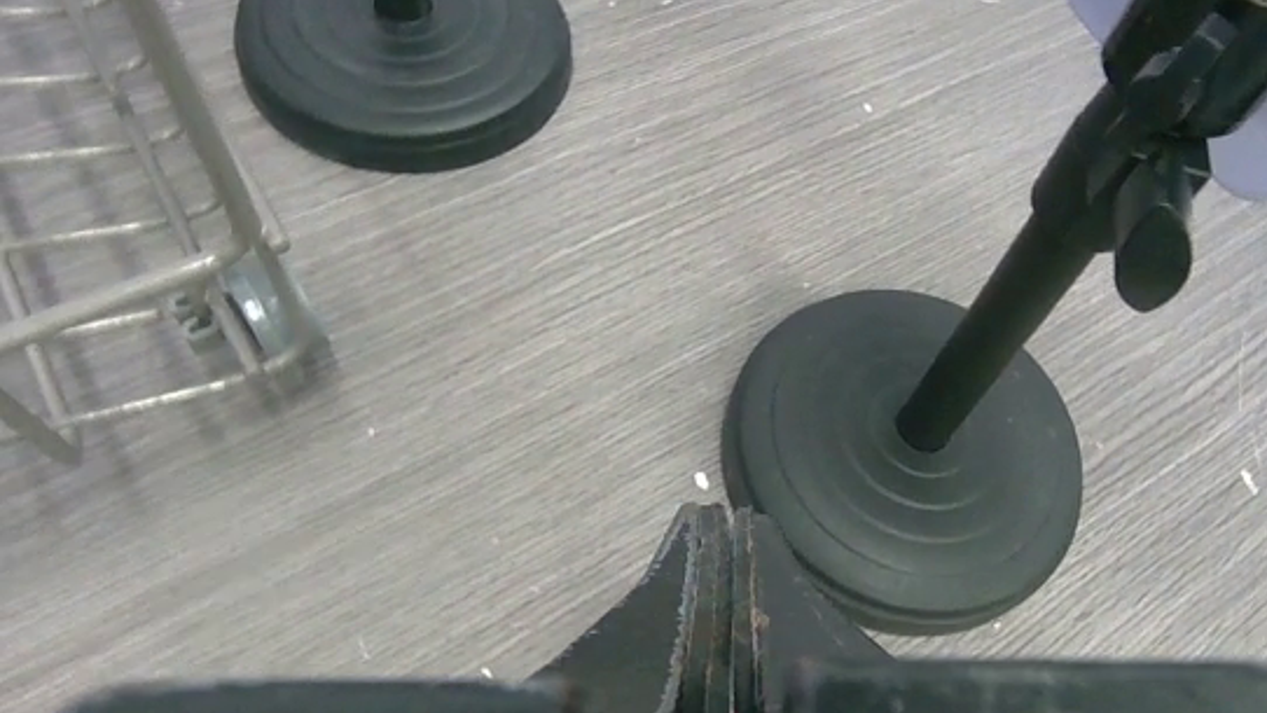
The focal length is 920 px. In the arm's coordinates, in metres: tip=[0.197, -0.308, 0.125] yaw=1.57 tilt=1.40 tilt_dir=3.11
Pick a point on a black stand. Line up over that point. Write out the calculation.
Black stand: pixel (403, 45)
Spot straight below the gripper: (662, 697)
Error right in the image ~ -0.097 m
Error up in the image ~ 0.204 m
Image right, in the arm's axes = (cos(yaw), sin(yaw)) = (cos(1.57), sin(1.57)) = (0.001, 1.000)
Image up, in the arm's axes = (-sin(yaw), cos(yaw)) = (-1.000, 0.001)
Move = error right * image right + error up * image up = -0.097 * (0.001, 1.000) + 0.204 * (-1.000, 0.001) = (-0.204, -0.097) m
Target = tip + move = (0.197, -0.308) + (-0.204, -0.097) = (-0.007, -0.405) m
Distance to move = sqrt((-0.204)**2 + (-0.097)**2) = 0.226 m
Lined up already (within 0.02 m)? 0.226 >= 0.02, so no
